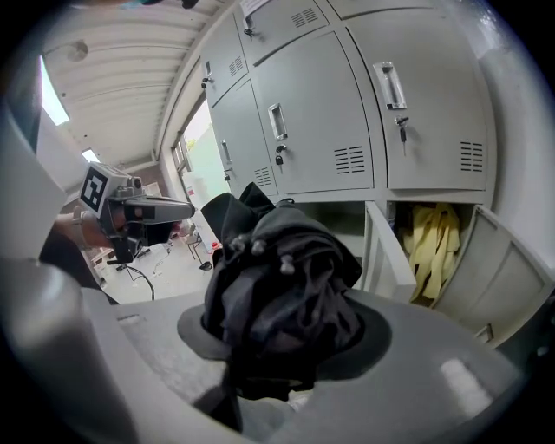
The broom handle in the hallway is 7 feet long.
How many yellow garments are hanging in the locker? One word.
One
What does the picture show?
A wide-angle view of grey metal lockers, with a bundle of black fabric in front, something yellow inside a lower compartment, and another gripper-like device with a square marker on the left.
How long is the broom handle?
7 feet
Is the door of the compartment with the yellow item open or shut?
It's open
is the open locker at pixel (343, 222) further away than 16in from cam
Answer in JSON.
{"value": true}
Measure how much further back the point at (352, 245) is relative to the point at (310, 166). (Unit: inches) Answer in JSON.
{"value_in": 5.0}
